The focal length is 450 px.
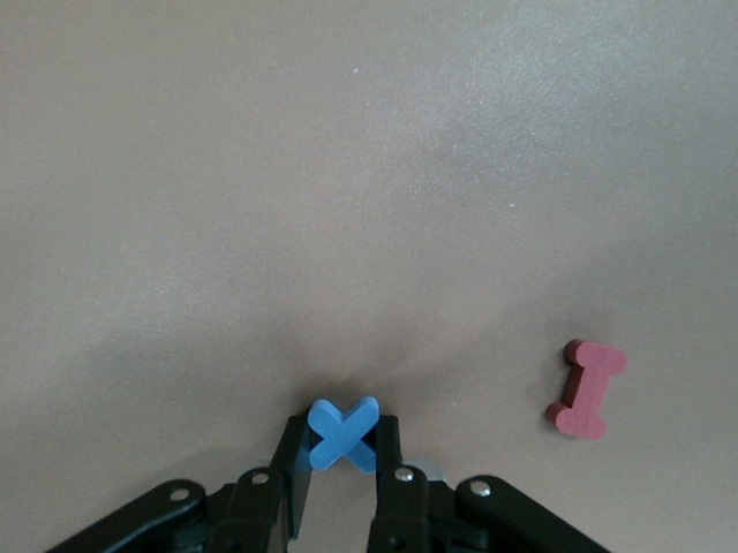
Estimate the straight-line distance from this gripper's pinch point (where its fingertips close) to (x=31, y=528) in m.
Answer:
0.122

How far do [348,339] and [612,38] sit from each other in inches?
5.41

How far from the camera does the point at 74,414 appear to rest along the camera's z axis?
16.3cm

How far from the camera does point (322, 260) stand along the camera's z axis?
0.516 feet

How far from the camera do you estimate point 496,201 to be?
0.507 ft

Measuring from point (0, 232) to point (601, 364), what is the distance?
0.217m

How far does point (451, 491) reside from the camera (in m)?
0.116

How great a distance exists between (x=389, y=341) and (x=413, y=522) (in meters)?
0.073

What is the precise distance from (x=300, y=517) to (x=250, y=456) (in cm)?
3.9

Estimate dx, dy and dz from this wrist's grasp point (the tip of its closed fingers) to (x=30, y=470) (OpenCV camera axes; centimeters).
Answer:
(-11.7, 1.2, 0.1)

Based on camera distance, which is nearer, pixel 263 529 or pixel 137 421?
pixel 263 529

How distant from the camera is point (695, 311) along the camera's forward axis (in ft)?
0.510

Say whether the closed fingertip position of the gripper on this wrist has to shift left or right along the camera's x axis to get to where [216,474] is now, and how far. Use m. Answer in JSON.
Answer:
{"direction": "left", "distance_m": 0.046}

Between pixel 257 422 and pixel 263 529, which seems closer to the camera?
pixel 263 529

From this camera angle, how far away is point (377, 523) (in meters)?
0.091

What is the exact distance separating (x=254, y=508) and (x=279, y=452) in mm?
30

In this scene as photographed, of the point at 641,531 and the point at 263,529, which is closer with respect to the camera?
the point at 263,529

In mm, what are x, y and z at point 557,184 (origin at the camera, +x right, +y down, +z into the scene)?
(64, -32, 154)

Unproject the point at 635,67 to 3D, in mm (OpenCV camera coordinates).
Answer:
(90, -72, 151)

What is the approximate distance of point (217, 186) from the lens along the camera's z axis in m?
0.157

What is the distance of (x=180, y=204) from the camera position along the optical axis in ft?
0.517

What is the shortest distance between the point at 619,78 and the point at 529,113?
33 millimetres

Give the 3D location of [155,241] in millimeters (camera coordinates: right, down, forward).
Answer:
(-77, -13, 159)

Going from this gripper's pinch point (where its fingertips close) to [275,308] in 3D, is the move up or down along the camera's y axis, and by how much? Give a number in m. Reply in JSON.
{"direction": "up", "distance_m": 0.049}

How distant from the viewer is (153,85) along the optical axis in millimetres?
155
